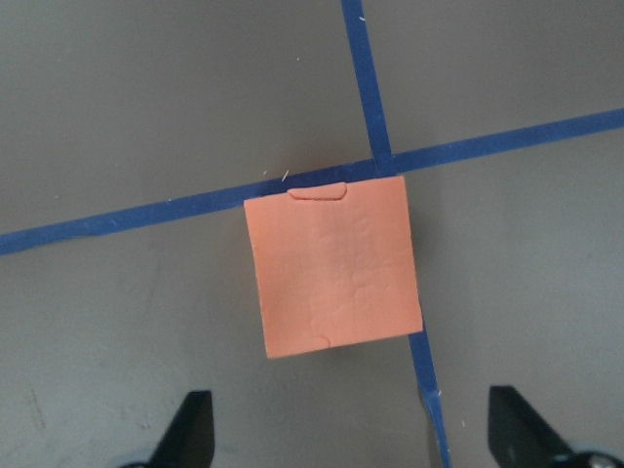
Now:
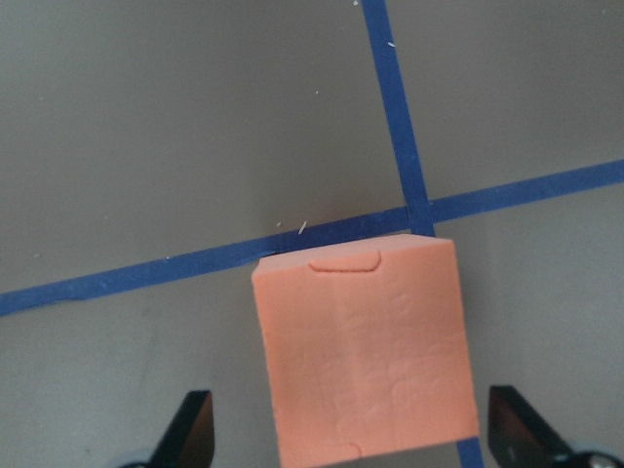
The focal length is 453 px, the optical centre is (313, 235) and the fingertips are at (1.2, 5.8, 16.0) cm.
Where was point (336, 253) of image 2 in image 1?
[312, 189]
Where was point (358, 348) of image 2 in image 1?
[328, 261]
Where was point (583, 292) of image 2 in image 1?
[521, 234]
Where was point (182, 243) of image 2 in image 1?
[182, 188]
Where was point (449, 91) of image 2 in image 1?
[412, 59]
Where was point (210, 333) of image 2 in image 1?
[206, 265]
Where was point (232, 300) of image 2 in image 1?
[225, 236]
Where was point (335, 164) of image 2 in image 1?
[313, 122]
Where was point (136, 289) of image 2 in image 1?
[142, 226]
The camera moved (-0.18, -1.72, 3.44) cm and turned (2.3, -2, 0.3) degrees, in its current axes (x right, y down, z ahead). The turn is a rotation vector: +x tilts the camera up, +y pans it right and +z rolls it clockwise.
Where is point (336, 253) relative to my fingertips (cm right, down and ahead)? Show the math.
In image 1: (312, 189)
Lens distortion: small
With the camera's turn undone = (312, 189) rotated by (-2.3, 2, -0.3) degrees = (328, 207)
Shift in y = 207 - 253 = -46 px
Pixels from centre = 207 - 235 = -28 px
Depth = (focal length * move down - pixels from centre * move ahead) / shift = (453 * (-1.72) - (-28) * 3.44) / (-46) = (-779.16 - (-96.32)) / (-46) = -682.84 / (-46) = 14.8 cm
Right of the camera = (x - centre x) * depth / focal length = (336 - 313) * 14.8 / 453 = 0.8 cm
Down from the camera = (y - centre y) * depth / focal length = (253 - 235) * 14.8 / 453 = 0.6 cm
From the fingertips = (right, down, depth) - fingertips = (0.8, 0.6, 14.8) - (1.2, 5.8, 16.0) = (-0.4, -5.2, -1.2) cm
Would closing now pinch that exact spot? no
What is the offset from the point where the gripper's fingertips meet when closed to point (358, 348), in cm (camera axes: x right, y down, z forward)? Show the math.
In image 1: (328, 261)
Lens distortion: small
With the camera's turn undone = (328, 261) rotated by (-2.3, 2, -0.3) degrees = (344, 279)
Shift in y = 279 - 348 = -69 px
Pixels from centre = 279 - 235 = 44 px
Depth = (focal length * move down - pixels from centre * move ahead) / shift = (453 * (-1.72) - 44 * 3.44) / (-69) = (-779.16 - 151.36) / (-69) = -930.52 / (-69) = 13.5 cm
Right of the camera = (x - centre x) * depth / focal length = (358 - 313) * 13.5 / 453 = 1.3 cm
Down from the camera = (y - centre y) * depth / focal length = (348 - 235) * 13.5 / 453 = 3.4 cm
From the fingertips = (right, down, depth) - fingertips = (1.3, 3.4, 13.5) - (1.2, 5.8, 16.0) = (0.1, -2.4, -2.5) cm
Would closing now pinch that exact spot? no
